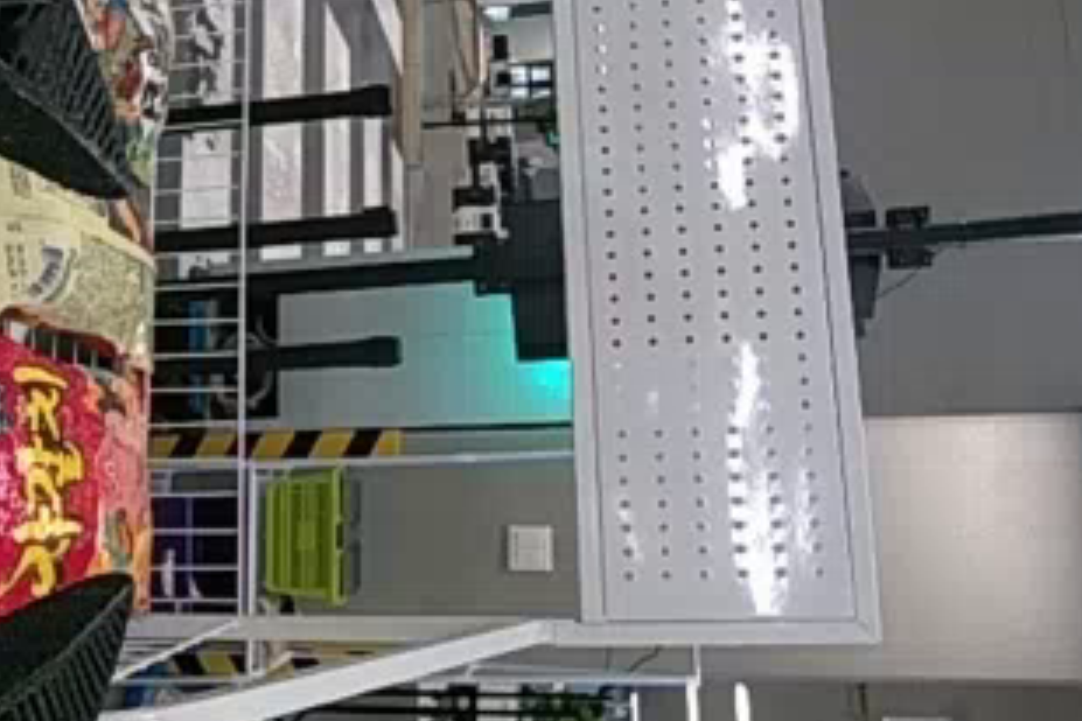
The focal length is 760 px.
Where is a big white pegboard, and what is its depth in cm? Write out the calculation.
Location: (726, 540)
Opposite edges: (573, 308), (846, 296)
Span in the image = √((846 − 573)² + (308 − 296)²) = 273 px
Physical span ≈ 19.2 cm
Distance from the camera = focal length × physical span / span in the image = 760 × 19.2 / 273 = 53.5 cm
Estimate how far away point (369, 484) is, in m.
2.206
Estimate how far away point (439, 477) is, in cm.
217.4
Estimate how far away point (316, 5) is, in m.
4.390
